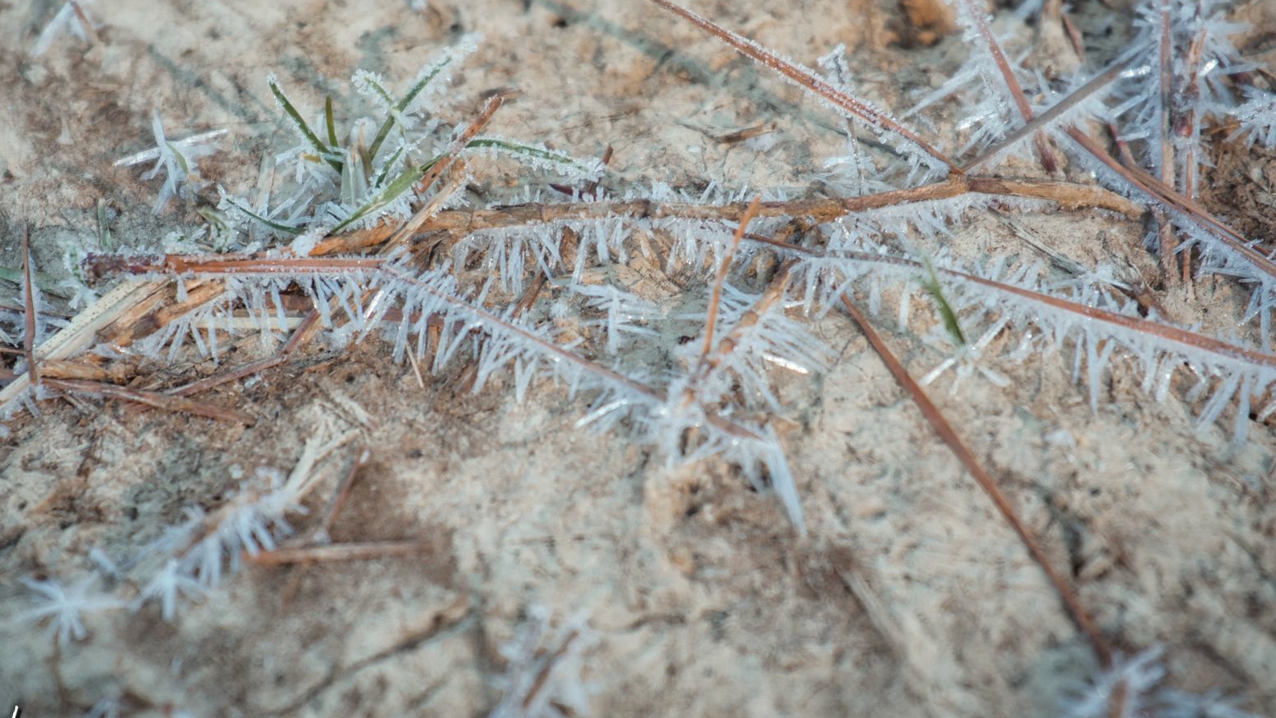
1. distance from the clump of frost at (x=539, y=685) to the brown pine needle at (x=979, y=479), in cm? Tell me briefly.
About 6.6 centimetres, straight-line.
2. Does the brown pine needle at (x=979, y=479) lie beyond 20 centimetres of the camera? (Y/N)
N
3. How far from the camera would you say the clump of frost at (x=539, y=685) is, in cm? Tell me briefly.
14.2 centimetres.
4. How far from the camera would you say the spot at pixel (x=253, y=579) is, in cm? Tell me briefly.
Roughly 15.5 centimetres.
